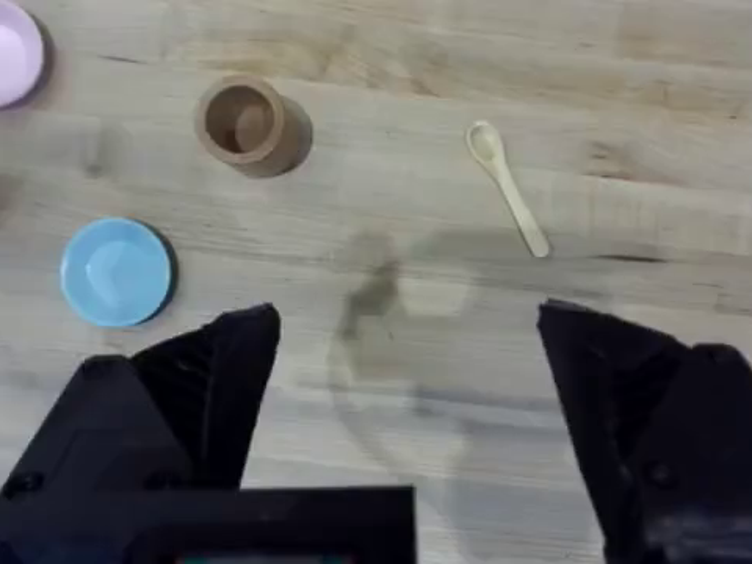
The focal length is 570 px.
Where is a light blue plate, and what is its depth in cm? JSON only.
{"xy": [116, 270], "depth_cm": 41.8}
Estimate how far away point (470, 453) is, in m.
0.430
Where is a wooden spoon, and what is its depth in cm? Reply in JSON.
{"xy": [506, 187], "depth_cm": 42.4}
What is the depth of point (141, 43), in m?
0.421
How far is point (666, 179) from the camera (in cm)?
43.2
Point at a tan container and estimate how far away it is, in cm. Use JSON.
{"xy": [245, 121], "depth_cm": 40.9}
